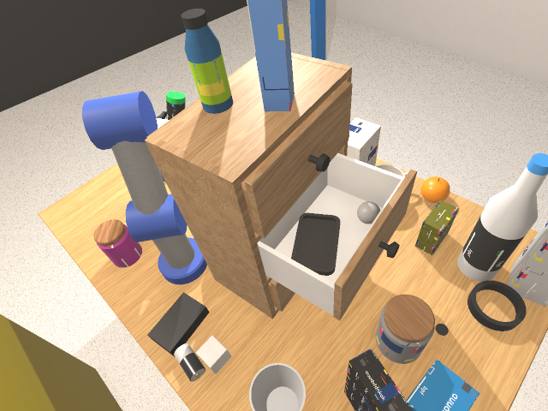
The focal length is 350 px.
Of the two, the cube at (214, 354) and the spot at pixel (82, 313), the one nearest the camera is the cube at (214, 354).
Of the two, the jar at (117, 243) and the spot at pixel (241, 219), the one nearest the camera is the spot at pixel (241, 219).
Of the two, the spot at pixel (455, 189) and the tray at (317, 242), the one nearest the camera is the tray at (317, 242).
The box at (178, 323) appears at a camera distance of 70 centimeters.
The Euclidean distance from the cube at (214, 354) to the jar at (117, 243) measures 33 centimeters.
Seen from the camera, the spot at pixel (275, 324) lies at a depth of 71 centimeters.
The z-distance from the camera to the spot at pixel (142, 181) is 62 centimeters.
